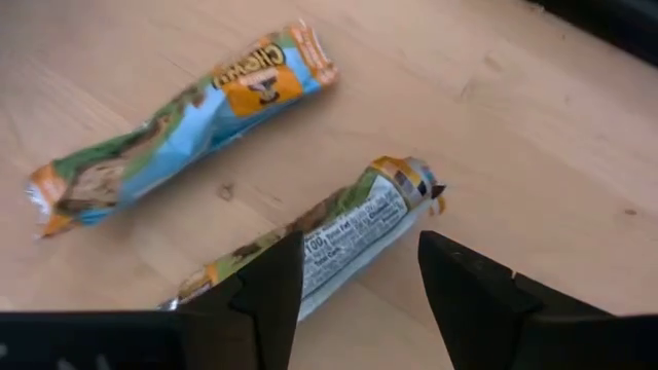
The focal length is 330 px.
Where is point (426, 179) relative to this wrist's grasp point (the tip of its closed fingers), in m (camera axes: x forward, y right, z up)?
(0.030, 0.030, 0.021)

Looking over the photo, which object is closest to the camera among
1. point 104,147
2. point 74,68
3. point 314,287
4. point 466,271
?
point 466,271

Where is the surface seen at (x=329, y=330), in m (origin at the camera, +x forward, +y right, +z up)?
(0.147, 0.000, -0.063)

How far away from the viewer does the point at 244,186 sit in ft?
0.532

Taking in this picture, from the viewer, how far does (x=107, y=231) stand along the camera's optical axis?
160 millimetres

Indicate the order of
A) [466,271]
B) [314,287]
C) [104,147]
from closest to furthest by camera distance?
[466,271] < [314,287] < [104,147]

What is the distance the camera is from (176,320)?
0.035 meters

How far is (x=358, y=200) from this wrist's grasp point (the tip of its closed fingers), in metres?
0.028

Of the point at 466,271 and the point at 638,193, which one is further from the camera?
the point at 638,193

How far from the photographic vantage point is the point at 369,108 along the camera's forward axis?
16.8 centimetres

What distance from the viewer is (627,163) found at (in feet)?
0.513

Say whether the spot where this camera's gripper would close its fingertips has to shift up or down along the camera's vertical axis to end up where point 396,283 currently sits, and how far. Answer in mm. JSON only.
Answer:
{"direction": "down", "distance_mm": 25}

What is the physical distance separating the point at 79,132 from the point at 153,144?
6.0cm

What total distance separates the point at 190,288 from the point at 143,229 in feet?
0.126

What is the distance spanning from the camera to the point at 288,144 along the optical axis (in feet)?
0.543

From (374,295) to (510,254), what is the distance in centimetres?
6.4

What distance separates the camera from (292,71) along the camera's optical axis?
15.6cm

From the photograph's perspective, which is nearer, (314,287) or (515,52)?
(314,287)

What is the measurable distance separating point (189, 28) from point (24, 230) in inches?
5.20

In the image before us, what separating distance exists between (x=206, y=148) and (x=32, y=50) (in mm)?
125

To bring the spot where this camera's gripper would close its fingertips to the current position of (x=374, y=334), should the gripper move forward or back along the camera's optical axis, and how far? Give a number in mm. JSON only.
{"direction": "forward", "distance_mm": 37}

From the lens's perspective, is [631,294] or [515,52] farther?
[515,52]

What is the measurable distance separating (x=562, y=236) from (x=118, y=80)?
0.768 feet

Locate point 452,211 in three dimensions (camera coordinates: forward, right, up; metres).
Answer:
(0.156, 0.057, -0.012)

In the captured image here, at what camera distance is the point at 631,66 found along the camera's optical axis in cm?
16.6

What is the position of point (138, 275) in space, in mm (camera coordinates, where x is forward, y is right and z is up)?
(155, -89, -42)

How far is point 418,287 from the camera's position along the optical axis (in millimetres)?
149
